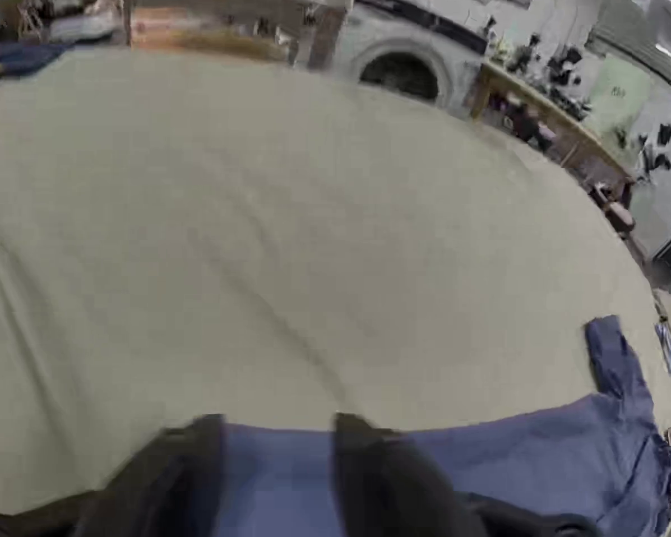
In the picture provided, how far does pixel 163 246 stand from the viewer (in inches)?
8.78

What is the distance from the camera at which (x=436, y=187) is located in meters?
0.437

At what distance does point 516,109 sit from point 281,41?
3663 millimetres

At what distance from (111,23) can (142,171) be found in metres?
3.625

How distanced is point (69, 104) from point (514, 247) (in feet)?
2.203

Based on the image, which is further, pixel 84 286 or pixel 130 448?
pixel 84 286

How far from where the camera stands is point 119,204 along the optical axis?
0.233 meters

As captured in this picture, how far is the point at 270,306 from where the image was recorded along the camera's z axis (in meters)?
0.226

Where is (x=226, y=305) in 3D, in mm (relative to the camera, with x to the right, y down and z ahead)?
(-76, 26, 213)

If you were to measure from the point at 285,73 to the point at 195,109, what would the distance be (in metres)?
0.310

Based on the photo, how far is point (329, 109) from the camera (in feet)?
1.685

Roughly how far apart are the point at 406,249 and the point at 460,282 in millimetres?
67

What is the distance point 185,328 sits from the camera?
190mm

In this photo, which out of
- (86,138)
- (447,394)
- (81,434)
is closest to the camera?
(81,434)

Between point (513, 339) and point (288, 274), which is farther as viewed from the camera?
point (513, 339)

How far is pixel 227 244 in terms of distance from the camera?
248mm

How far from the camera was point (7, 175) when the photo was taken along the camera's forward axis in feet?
0.654

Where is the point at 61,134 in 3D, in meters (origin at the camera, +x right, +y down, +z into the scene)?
(-0.322, -0.170, 0.266)

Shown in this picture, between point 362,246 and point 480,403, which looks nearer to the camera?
point 480,403

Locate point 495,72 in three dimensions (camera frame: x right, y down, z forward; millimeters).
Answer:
(703, -803, 1087)

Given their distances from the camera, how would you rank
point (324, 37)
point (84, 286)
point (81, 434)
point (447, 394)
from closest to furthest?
point (81, 434) → point (84, 286) → point (447, 394) → point (324, 37)

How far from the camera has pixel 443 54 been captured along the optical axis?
1.029 m

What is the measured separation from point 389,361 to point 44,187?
1.155ft
